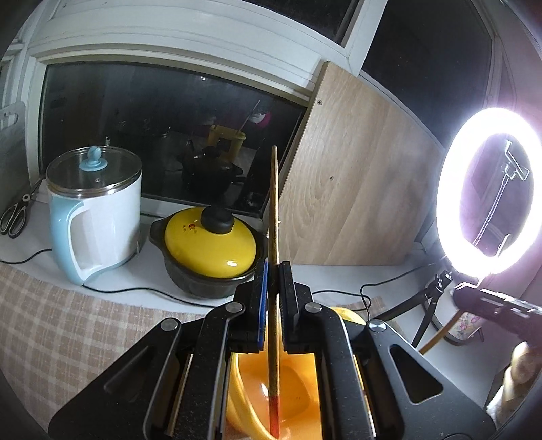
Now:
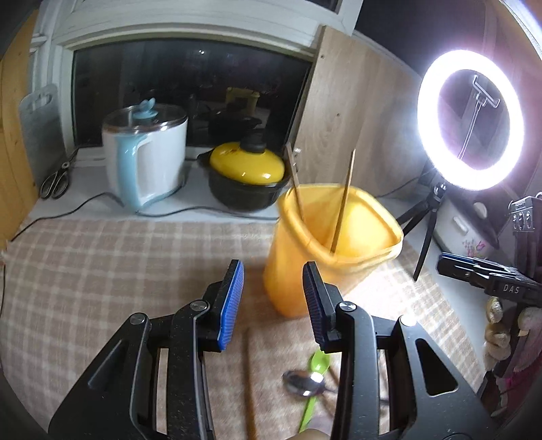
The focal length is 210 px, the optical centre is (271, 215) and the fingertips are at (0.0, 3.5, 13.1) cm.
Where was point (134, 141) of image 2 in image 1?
[69, 209]
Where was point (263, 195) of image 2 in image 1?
[225, 288]
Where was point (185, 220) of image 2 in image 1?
[133, 305]
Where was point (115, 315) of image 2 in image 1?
[62, 400]
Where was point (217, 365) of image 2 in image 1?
out of view
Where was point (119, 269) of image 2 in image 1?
[62, 351]
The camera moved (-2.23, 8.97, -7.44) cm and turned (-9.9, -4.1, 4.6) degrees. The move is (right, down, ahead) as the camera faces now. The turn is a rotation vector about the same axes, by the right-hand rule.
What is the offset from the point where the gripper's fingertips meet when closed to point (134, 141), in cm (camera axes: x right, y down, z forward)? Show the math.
Same point in image 1: (69, 209)
Lens distortion: too large to triangulate
Estimated depth ≈ 24.3 cm
Right of the camera ≈ -19.8 cm
Down from the camera ≈ -10.7 cm
Offset = (right, down, depth) - fingertips = (-19.8, -10.7, 24.3) - (0.0, 3.5, 13.1) = (-19.8, -14.2, 11.2) cm
Is that point where the fingertips would close? no
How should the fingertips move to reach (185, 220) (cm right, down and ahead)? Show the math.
Same point in image 1: (133, 305)
Lens distortion: too large to triangulate
Estimated depth ≈ 33.9 cm
Right of the camera ≈ -14.9 cm
Down from the camera ≈ 0.9 cm
Offset = (right, down, depth) - fingertips = (-14.9, 0.9, 33.9) - (0.0, 3.5, 13.1) = (-14.9, -2.6, 20.8) cm
Is that point where the fingertips would close? no
